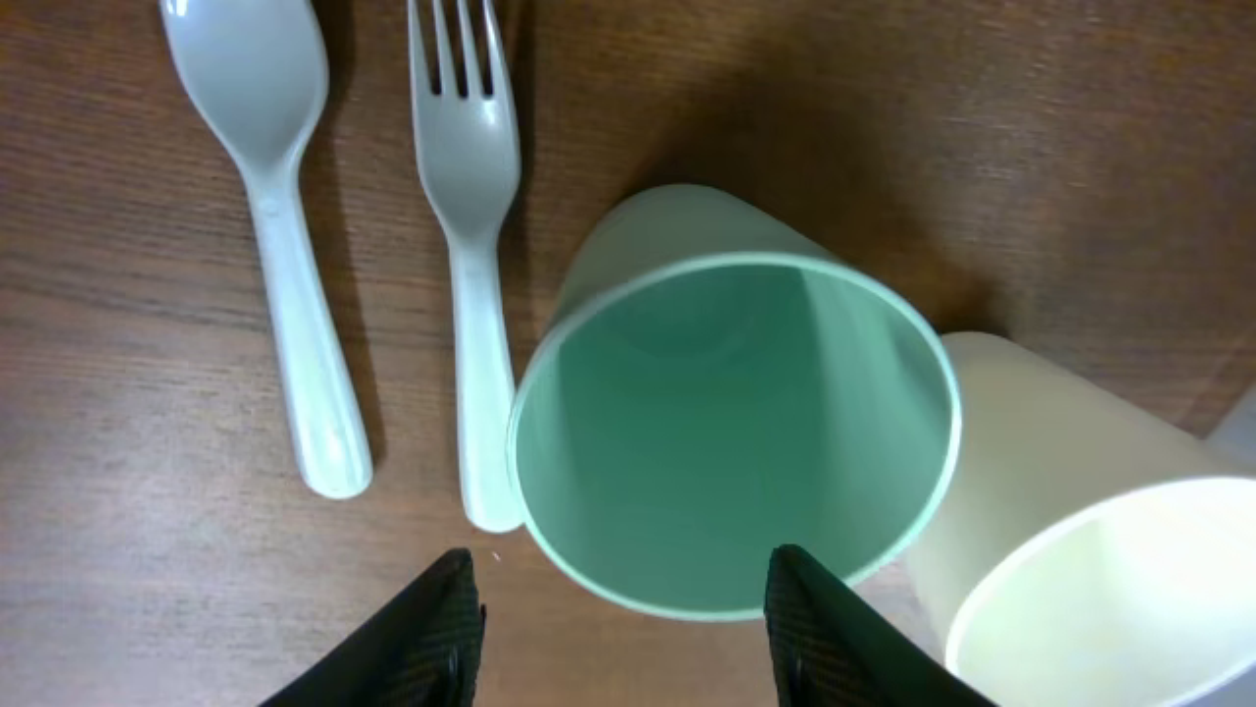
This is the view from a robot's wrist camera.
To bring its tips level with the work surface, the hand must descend 102 millimeters.
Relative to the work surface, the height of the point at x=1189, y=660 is 80 millimeters.
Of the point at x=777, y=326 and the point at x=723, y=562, the point at x=777, y=326 is lower.
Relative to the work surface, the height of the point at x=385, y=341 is 0 millimeters.
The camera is 171 millimeters above the work surface.
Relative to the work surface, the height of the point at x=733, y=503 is 62 millimeters.
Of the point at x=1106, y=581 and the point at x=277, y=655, the point at x=277, y=655 is lower.
